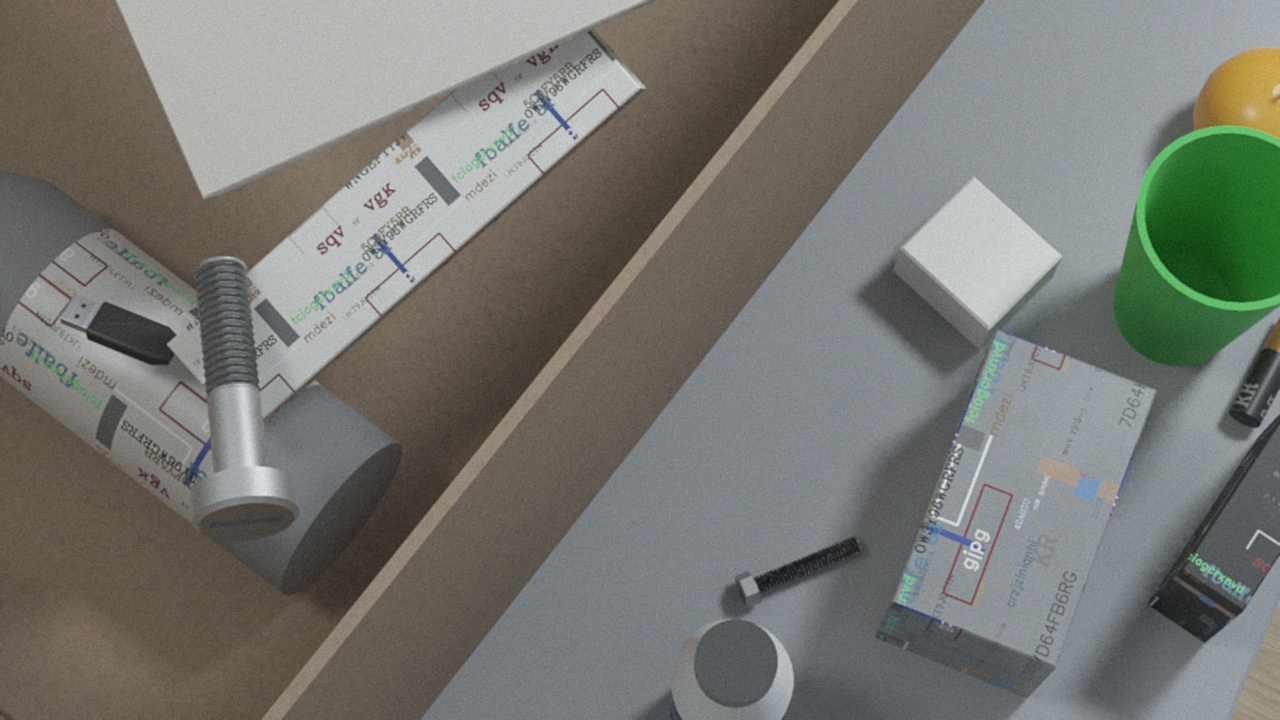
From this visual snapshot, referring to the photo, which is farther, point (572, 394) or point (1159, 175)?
point (1159, 175)

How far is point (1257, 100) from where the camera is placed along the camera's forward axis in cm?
103.8

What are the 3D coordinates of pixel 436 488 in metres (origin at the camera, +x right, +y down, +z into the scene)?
(-0.085, 0.054, 1.046)

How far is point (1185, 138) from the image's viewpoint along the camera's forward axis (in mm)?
972

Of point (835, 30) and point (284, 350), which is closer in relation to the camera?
point (835, 30)

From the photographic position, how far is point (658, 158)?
3.570 feet

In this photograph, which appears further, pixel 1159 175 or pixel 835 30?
pixel 1159 175

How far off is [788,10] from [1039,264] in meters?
0.166

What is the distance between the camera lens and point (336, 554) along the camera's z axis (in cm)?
103.1

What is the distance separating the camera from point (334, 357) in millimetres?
939

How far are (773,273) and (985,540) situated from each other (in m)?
0.172

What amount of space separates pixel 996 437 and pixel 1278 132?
18.7 centimetres

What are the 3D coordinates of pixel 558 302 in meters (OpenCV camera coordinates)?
(-0.035, -0.025, 1.069)

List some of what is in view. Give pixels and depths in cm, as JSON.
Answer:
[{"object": "bottle", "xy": [731, 674], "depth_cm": 89.2}, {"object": "box", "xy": [1016, 515], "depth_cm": 96.8}]

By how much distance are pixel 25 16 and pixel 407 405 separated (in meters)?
0.250

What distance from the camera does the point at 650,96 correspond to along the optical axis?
43.17 inches

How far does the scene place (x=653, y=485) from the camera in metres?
1.049

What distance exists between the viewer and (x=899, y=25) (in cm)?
97.2
